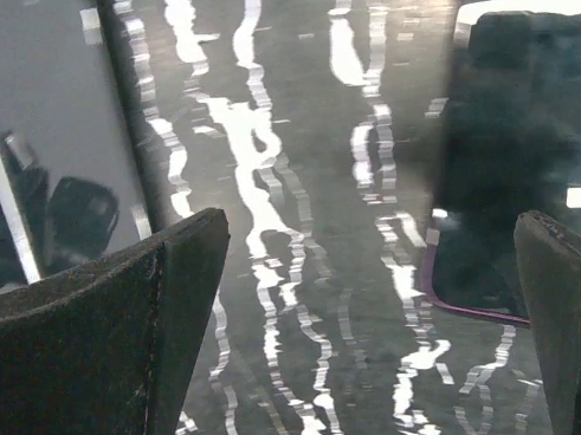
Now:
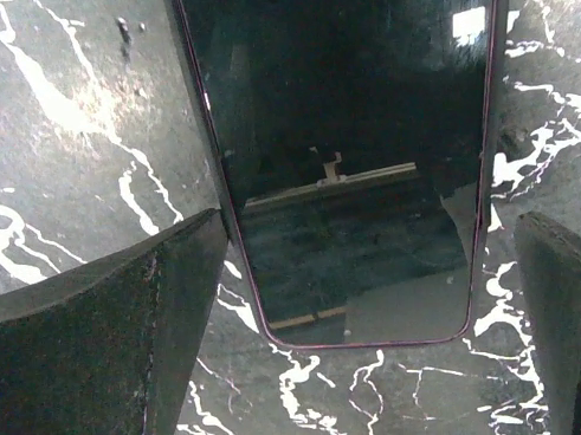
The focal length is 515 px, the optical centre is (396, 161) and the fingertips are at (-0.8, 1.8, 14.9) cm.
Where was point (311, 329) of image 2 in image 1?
[459, 290]
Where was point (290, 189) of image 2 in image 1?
[487, 153]
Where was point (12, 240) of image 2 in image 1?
[264, 163]
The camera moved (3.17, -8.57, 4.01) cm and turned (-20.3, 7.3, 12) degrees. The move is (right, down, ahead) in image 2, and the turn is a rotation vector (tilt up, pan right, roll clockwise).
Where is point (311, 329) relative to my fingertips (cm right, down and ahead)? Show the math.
Match in image 1: (459, 290)
Lens distortion: small
Corrected for the turn = (459, 290) rotated by (20.3, -7.3, -12) degrees = (398, 97)
Shift in y = 97 - 329 = -232 px
Pixels from centre = 97 - 161 = -64 px
Depth = (focal length × move down - pixels from centre × move ahead) / shift = (515 × (-8.57) - (-64) × 4.01) / (-232) = (-4413.55 - (-256.64)) / (-232) = -4156.91 / (-232) = 17.9 cm
Right of the camera = (x - centre x) × depth / focal length = (311 - 396) × 17.9 / 515 = -3.0 cm
Down from the camera = (y - centre y) × depth / focal length = (329 - 161) × 17.9 / 515 = 5.8 cm
Offset = (right, down, depth) - fingertips = (-3.0, 5.8, 17.9) - (-0.8, 1.8, 14.9) = (-2.2, 4.0, 3.0) cm
Between the fingers? no
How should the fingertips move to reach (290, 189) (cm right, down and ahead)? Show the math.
Match in image 1: (487, 153)
Lens distortion: small
Corrected for the turn = (487, 153) rotated by (20.3, -7.3, -12) degrees = (401, -50)
Shift in y = -50 - 189 = -239 px
Pixels from centre = -50 - 161 = -211 px
Depth = (focal length × move down - pixels from centre × move ahead) / shift = (515 × (-8.57) - (-211) × 4.01) / (-239) = (-4413.55 - (-846.11)) / (-239) = -3567.44 / (-239) = 14.9 cm
Right of the camera = (x - centre x) × depth / focal length = (290 - 396) × 14.9 / 515 = -3.1 cm
Down from the camera = (y - centre y) × depth / focal length = (189 - 161) × 14.9 / 515 = 0.8 cm
Offset = (right, down, depth) - fingertips = (-3.1, 0.8, 14.9) - (-0.8, 1.8, 14.9) = (-2.3, -1.0, 0.0) cm
Between the fingers? maybe
